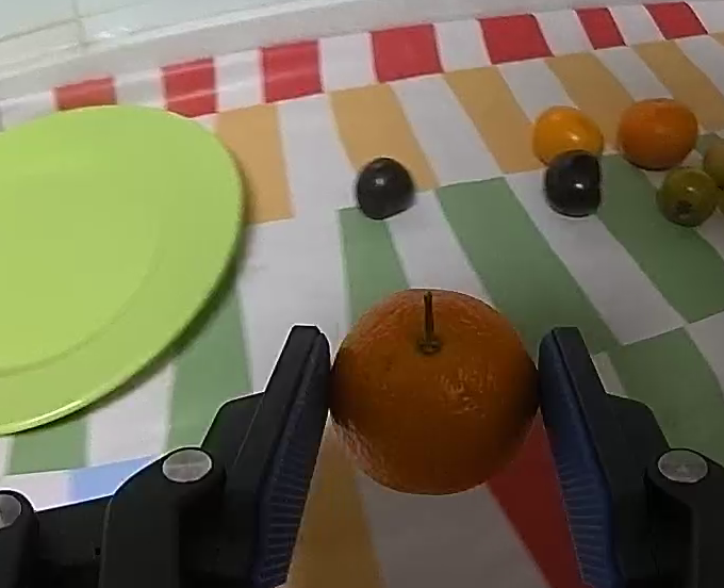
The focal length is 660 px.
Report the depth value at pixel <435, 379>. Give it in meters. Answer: 0.106
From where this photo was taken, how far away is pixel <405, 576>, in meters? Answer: 0.192
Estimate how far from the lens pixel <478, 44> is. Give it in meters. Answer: 0.398
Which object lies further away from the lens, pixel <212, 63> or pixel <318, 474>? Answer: pixel <212, 63>
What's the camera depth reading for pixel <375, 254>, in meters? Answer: 0.289
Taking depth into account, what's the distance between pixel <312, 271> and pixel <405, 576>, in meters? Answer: 0.139
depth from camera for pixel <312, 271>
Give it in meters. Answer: 0.284
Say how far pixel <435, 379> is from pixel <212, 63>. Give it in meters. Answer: 0.334
